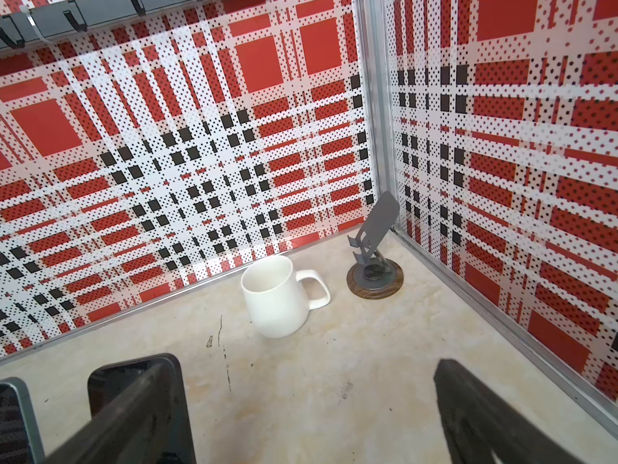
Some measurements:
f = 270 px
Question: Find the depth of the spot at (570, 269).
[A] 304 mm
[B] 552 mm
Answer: A

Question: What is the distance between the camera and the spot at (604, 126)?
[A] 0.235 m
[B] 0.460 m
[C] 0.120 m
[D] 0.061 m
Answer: A

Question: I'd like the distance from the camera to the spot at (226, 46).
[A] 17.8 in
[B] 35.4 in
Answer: A

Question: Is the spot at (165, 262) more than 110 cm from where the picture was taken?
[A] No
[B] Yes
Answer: A

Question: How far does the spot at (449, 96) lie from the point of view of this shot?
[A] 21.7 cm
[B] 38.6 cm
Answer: B

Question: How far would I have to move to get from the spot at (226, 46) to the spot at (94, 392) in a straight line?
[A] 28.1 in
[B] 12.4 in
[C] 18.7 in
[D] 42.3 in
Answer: C

